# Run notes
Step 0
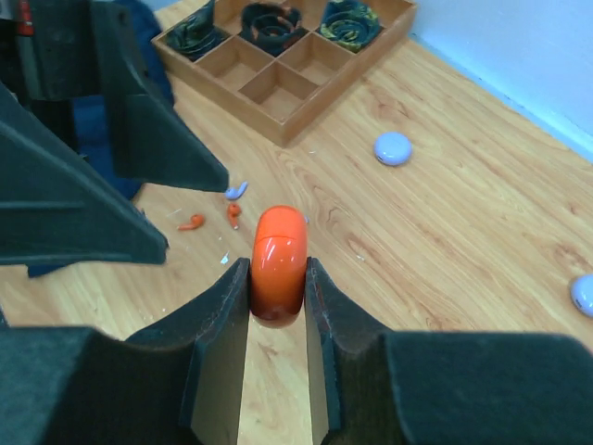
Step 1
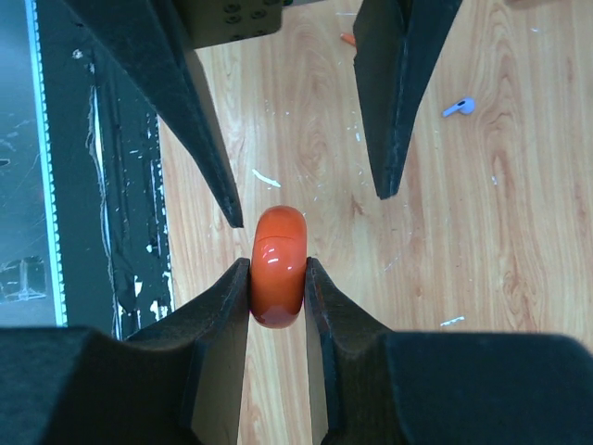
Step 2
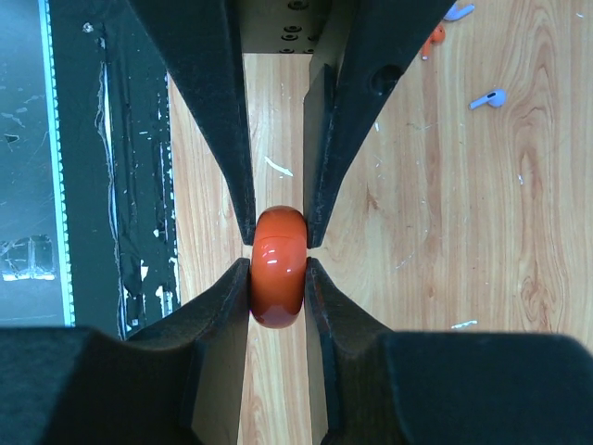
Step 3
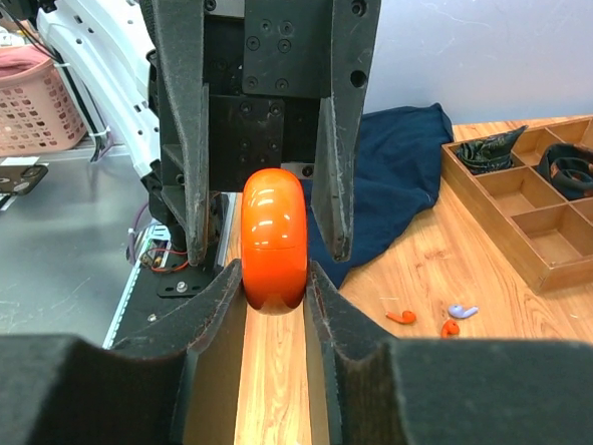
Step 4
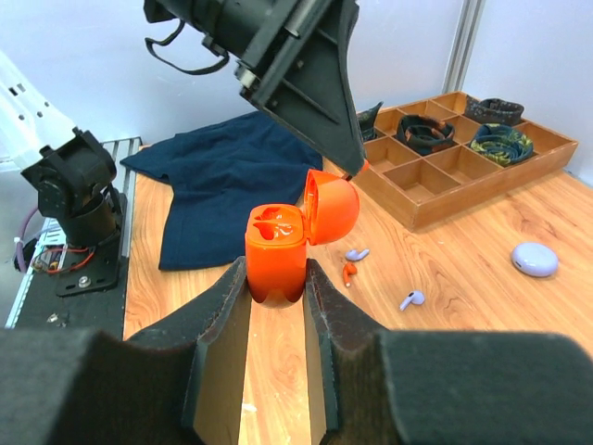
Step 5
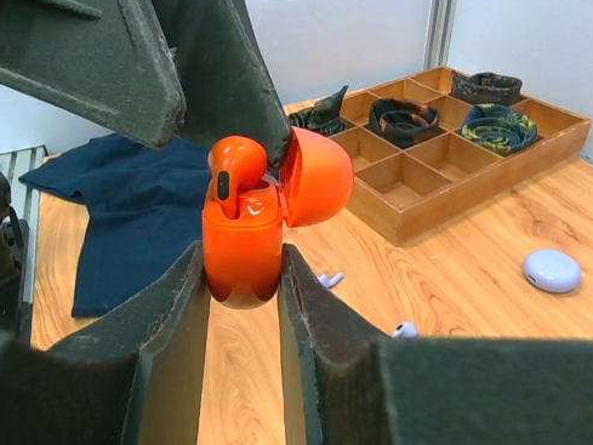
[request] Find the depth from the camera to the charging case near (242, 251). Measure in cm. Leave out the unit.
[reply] 11.2
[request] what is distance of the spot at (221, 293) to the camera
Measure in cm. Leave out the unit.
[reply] 12.0
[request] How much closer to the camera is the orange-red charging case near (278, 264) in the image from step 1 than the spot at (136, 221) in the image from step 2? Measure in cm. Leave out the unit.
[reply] 25.3
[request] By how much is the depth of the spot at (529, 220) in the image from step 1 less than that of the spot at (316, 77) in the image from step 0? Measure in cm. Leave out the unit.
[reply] 18.5
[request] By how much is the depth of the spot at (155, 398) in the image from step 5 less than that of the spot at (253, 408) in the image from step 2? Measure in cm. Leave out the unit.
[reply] 31.2
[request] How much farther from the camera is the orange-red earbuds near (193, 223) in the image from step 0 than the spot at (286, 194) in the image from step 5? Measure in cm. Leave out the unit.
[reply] 32.2
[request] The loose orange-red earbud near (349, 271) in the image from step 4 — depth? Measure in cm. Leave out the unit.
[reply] 44.6
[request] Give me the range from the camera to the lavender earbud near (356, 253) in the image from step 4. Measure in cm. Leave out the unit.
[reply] 46.9
